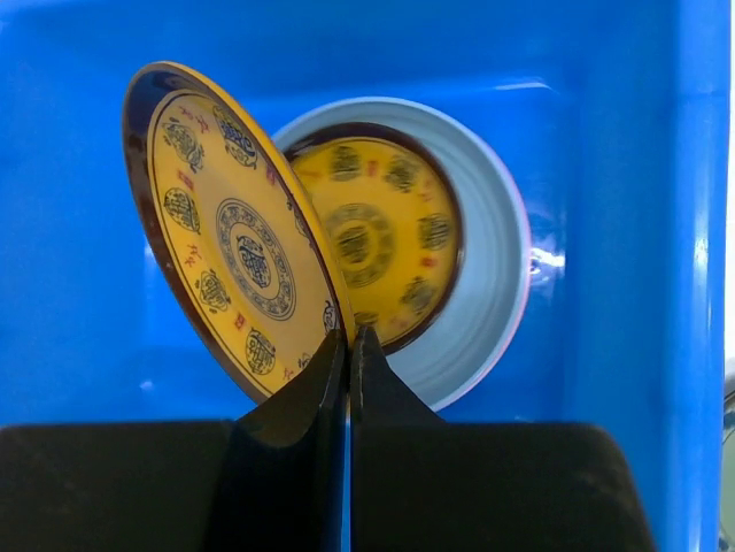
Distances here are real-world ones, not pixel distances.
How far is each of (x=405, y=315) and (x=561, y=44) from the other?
0.565 ft

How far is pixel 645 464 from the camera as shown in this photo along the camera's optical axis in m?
0.169

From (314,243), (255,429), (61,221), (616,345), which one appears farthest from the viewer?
(61,221)

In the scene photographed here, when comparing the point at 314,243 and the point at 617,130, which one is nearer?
the point at 314,243

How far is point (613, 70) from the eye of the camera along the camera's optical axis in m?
0.205

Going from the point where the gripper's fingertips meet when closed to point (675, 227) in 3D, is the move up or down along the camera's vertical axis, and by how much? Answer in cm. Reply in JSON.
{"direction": "up", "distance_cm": 3.8}

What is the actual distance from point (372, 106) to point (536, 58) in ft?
0.329

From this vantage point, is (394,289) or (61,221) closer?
(394,289)

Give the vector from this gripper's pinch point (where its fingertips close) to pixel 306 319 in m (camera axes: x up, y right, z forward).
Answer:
(0.004, -0.020, 0.031)

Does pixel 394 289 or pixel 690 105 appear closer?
pixel 690 105

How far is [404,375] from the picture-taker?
27.2cm

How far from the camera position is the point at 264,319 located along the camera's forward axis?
206mm

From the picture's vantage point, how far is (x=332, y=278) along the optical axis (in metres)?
0.130

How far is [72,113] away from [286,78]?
0.493ft

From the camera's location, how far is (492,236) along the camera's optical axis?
25.0 cm

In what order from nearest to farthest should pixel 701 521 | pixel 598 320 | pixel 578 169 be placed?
1. pixel 701 521
2. pixel 598 320
3. pixel 578 169

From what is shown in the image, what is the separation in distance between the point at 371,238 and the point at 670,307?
0.164m

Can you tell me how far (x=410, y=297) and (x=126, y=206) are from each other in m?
0.241

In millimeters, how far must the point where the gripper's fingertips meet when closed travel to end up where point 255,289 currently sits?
71

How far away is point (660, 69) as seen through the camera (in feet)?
0.549

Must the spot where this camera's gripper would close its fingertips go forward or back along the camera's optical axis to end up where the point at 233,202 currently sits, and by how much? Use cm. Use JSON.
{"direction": "forward", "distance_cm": 3.6}

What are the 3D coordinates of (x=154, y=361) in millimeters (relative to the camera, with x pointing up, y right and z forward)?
(-66, -174, 365)

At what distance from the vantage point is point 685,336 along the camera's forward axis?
15.3 centimetres

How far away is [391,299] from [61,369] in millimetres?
235

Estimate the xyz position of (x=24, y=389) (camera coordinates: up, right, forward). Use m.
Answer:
(-0.071, -0.224, 0.291)

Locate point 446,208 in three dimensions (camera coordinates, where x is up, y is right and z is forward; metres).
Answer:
(0.041, 0.044, 0.261)

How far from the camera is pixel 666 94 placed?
164 millimetres
